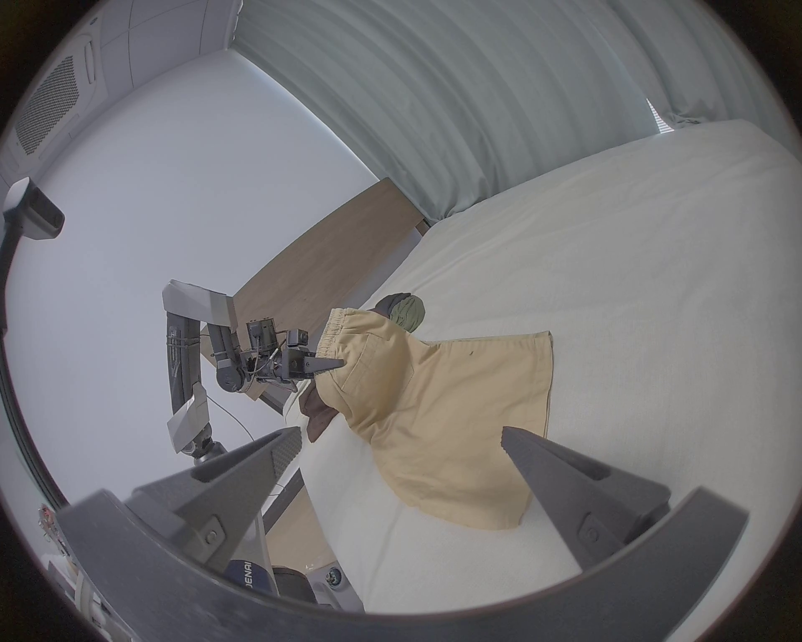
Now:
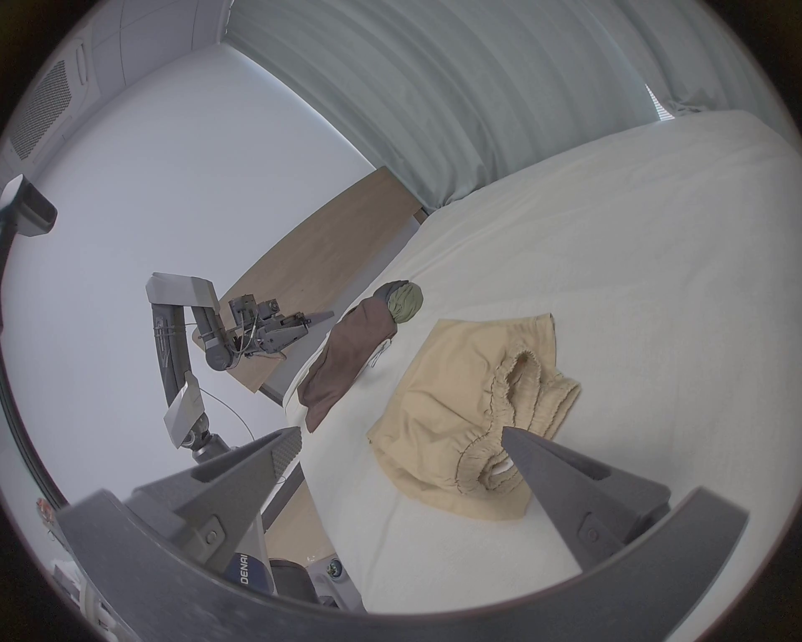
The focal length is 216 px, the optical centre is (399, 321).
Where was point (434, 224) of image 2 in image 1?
[436, 236]
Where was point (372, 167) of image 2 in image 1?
[376, 178]
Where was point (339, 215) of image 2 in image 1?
[342, 226]
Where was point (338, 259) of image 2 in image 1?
[341, 269]
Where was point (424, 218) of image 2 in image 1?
[425, 230]
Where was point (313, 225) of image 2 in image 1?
[317, 235]
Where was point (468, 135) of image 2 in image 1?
[470, 148]
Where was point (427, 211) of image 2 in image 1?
[429, 222]
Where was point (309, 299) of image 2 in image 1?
[311, 309]
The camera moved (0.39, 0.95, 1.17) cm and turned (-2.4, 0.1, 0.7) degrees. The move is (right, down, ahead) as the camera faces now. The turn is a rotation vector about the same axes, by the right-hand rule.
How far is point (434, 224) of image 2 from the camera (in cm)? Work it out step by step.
Same point in image 1: (436, 236)
Lens distortion: small
With the camera's turn undone = (436, 236) rotated by (2.4, -0.1, -0.7) degrees = (435, 225)
Disparity in x = 435 - 434 = 1 px, too small to triangulate
Depth by eye ≈ 111.7 cm
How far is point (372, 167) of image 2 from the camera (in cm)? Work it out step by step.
Same point in image 1: (376, 178)
Lens distortion: too large to triangulate
Depth by eye ≈ 128.9 cm
